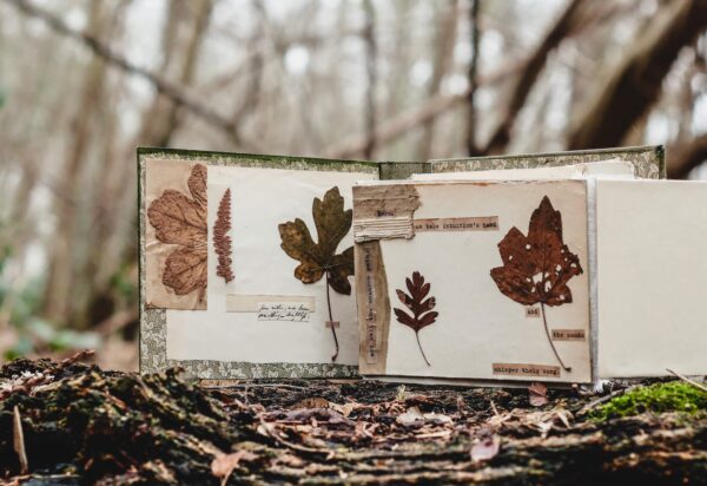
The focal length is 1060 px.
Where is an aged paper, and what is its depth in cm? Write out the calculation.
Location: (475, 294)
Opposite edges: (447, 376), (527, 183)
Apparent size = √((527 − 447)² + (376 − 183)²) = 209 px
True size ≈ 15.3 cm
Distance = focal length × true size / apparent size = 1060 × 15.3 / 209 = 77.6 cm
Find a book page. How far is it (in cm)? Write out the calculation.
Location: (252, 263)
Opposite edges: (146, 185), (356, 334)
Apparent size = √((356 − 146)² + (334 − 185)²) = 257 px
True size ≈ 20.5 cm
Distance = focal length × true size / apparent size = 1060 × 20.5 / 257 = 84.6 cm
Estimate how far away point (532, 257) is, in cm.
76.8
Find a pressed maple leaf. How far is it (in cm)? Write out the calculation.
Location: (537, 264)
Opposite edges: (543, 197), (562, 367)
Apparent size = √((562 − 543)² + (367 − 197)²) = 171 px
True size ≈ 12.3 cm
Distance = focal length × true size / apparent size = 1060 × 12.3 / 171 = 76.2 cm
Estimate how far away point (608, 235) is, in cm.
75.3
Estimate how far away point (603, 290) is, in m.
0.75
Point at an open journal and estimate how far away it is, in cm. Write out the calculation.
Location: (304, 268)
Opposite edges: (141, 271), (658, 176)
Apparent size = √((658 − 141)² + (271 − 176)²) = 526 px
True size ≈ 41.6 cm
Distance = focal length × true size / apparent size = 1060 × 41.6 / 526 = 83.8 cm
